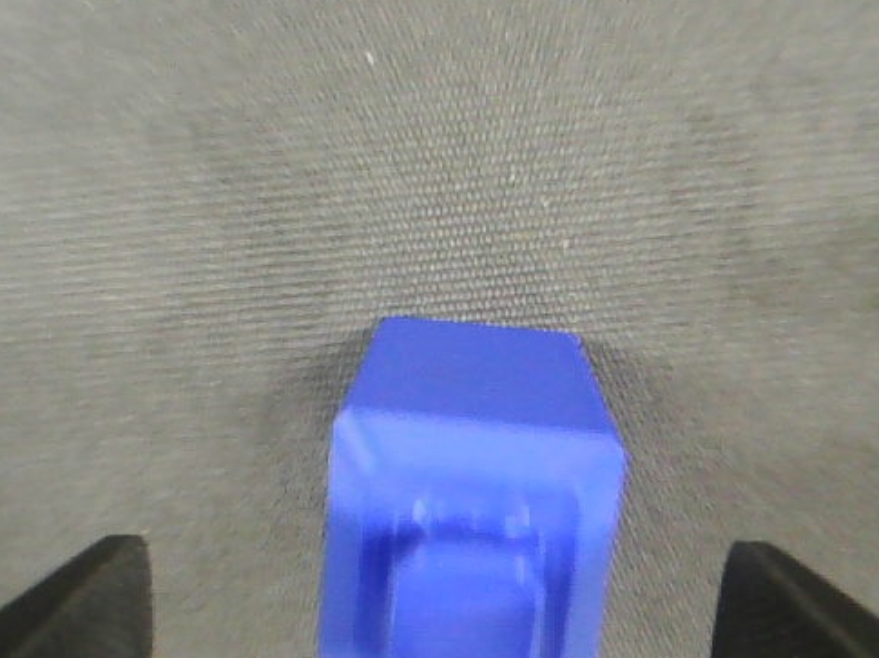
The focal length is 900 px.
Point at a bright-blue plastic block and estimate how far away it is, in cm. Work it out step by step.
Position in the image: (475, 450)
Edges: (328, 495), (615, 521)
Apparent span = √((615 - 328)² + (521 - 495)²) = 288 px
Real span ≈ 4.2 cm
Depth = focal length × real span / apparent span = 900 × 4.2 / 288 = 13.1 cm
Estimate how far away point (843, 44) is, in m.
0.182
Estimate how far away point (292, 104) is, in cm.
19.3
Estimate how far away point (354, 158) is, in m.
0.195
